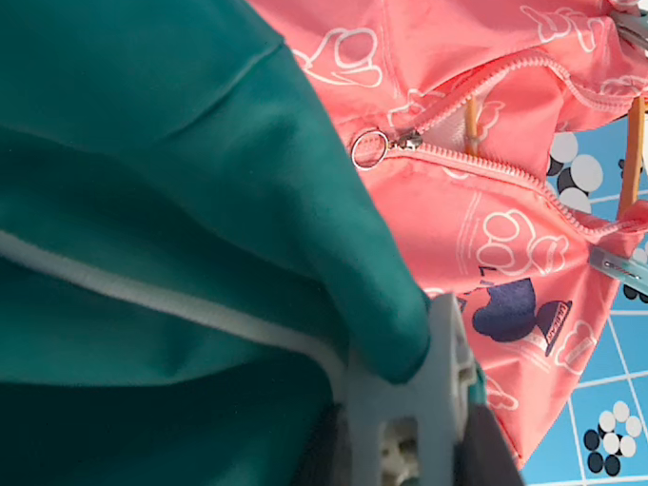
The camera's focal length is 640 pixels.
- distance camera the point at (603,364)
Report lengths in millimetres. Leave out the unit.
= 791
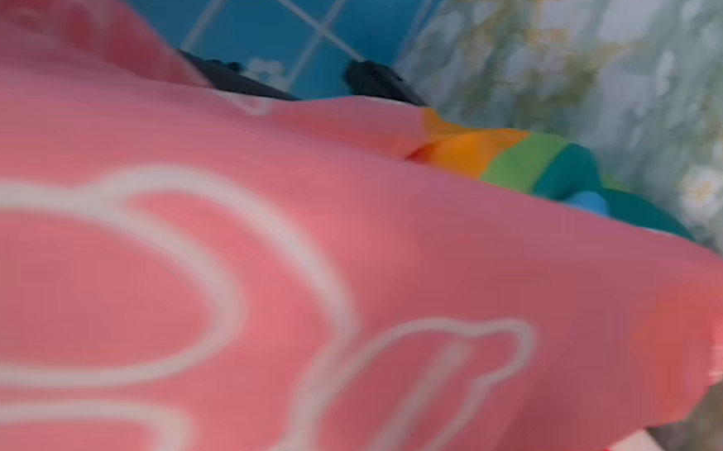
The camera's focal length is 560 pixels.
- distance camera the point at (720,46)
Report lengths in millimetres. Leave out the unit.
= 302
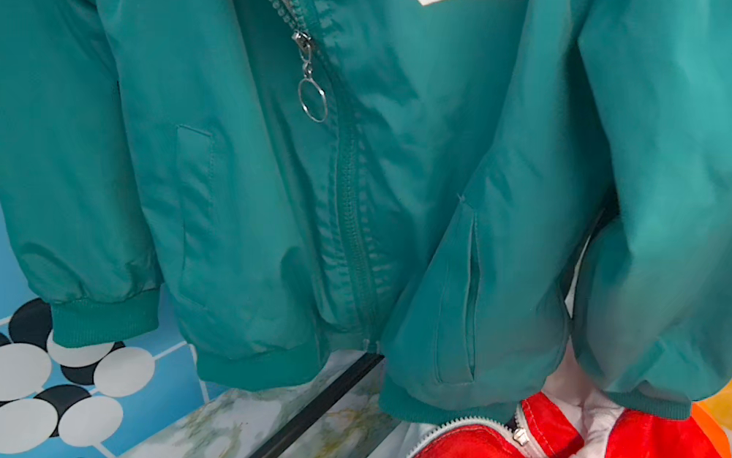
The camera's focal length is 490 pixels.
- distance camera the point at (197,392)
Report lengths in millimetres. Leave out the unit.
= 632
